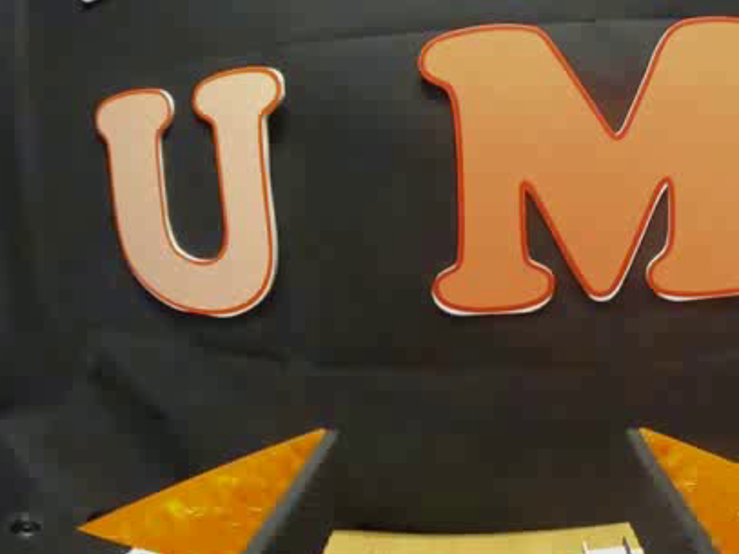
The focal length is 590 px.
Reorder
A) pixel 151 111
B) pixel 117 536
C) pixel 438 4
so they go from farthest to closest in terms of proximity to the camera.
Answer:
pixel 151 111 → pixel 438 4 → pixel 117 536

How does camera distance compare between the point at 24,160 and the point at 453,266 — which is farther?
the point at 24,160

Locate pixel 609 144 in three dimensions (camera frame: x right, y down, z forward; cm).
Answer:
(22.8, -14.0, 50.5)

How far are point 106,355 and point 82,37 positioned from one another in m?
0.51

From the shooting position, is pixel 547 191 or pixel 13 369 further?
pixel 13 369

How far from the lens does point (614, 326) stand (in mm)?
563

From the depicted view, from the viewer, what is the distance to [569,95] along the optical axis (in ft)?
1.66

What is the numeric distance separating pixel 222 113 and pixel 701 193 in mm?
522

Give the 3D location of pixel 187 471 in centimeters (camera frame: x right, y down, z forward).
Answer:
(-27.5, 33.2, 79.4)

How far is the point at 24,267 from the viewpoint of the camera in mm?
782

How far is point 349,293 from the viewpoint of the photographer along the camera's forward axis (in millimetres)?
623

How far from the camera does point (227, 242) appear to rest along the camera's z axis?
2.147 feet

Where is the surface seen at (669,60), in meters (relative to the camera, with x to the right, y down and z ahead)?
(0.290, -0.233, 0.472)

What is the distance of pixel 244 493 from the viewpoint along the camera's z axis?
0.13 metres

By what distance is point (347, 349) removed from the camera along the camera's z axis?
2.106 ft

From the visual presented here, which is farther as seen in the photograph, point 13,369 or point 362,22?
point 13,369

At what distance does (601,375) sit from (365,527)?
16.56 inches

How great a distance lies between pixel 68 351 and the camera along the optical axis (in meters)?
0.81

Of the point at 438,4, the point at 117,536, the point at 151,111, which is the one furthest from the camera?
the point at 151,111

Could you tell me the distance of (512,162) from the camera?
0.53 meters

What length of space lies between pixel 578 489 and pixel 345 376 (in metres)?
0.33

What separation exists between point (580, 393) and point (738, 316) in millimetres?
195

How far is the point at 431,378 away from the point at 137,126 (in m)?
0.49
